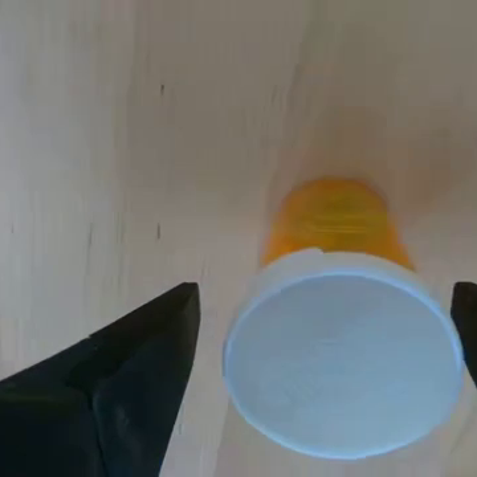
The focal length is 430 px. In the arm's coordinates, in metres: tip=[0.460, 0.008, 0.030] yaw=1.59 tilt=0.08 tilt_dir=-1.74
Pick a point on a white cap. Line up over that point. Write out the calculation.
White cap: at (343, 358)
Spot straight below the gripper: (318, 310)
Gap right in the picture ≈ 0.003 m
Gap up in the picture ≈ 0.007 m (measured in the arm's xy plane; from this camera angle, the point appears below the landing spot)
Picture right, in the arm's axes = (cos(yaw), sin(yaw)) = (cos(1.59), sin(1.59)) = (-0.019, 1.000)
Picture up, in the arm's axes = (-sin(yaw), cos(yaw)) = (-1.000, -0.019)
Move = gap right × picture right + gap up × picture up = 0.003 × (-0.019, 1.000) + 0.007 × (-1.000, -0.019) = (-0.007, 0.003) m
New position = tip + move = (0.460, 0.008) + (-0.007, 0.003) = (0.453, 0.011) m
Distance to move = √((-0.007)² + 0.003²) = 0.008 m
Lined up before the move (within 0.02 m)? 0.008 < 0.02, so yes
